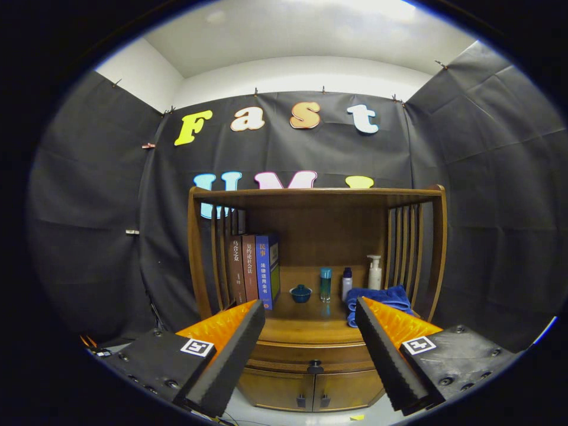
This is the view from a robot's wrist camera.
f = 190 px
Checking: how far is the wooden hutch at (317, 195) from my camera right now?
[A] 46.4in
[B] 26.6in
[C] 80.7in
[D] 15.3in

[D] 15.3in

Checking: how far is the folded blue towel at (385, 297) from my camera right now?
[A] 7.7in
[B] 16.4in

[B] 16.4in

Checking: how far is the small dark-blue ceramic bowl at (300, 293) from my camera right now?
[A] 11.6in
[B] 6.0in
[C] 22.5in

[C] 22.5in

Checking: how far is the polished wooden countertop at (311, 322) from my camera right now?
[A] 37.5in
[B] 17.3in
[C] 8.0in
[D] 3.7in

[B] 17.3in

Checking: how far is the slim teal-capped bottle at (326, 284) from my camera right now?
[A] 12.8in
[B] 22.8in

[B] 22.8in

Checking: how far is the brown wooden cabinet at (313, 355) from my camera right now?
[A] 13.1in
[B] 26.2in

[A] 13.1in

